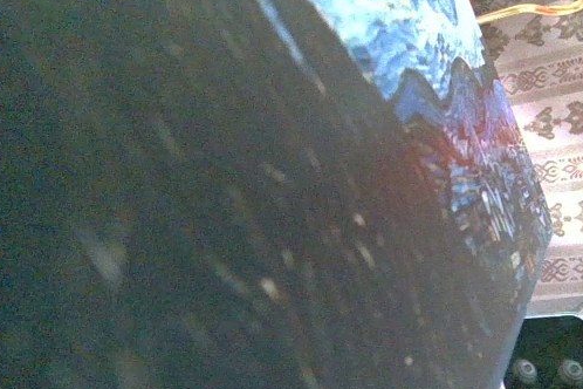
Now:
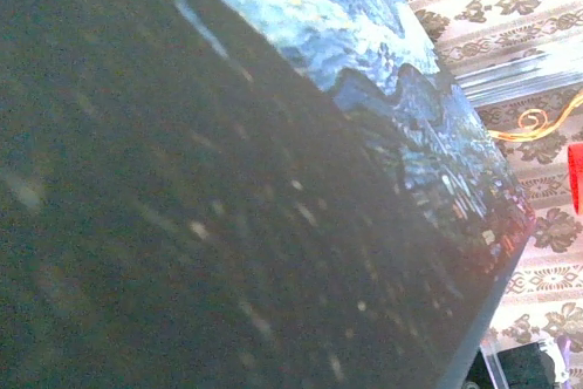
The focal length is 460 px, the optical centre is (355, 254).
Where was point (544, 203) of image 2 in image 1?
[582, 85]
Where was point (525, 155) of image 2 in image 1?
[562, 32]
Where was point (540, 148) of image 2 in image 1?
[579, 23]
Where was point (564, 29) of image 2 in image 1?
out of view
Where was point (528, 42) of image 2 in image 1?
out of view
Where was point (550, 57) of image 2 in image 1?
out of view
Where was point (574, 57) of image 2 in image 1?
out of view
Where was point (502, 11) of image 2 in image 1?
out of view
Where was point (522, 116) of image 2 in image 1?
out of view
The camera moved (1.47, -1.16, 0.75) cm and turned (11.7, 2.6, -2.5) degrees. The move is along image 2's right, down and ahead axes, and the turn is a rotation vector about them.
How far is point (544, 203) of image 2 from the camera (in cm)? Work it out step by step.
In image 1: (582, 85)
Lens distortion: small
With the camera's turn undone = (582, 85) rotated by (-11.7, -2.6, 2.5) degrees = (551, 197)
Parallax in x = 551 - 544 = 7 px, too small to triangulate
Depth by eye: about 69.7 cm
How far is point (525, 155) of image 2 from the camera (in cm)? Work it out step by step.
In image 1: (562, 32)
Lens distortion: small
With the camera's turn undone = (562, 32) rotated by (-11.7, -2.6, 2.5) degrees = (531, 149)
Parallax in x = 531 - 525 = 6 px, too small to triangulate
Depth by eye: about 72.8 cm
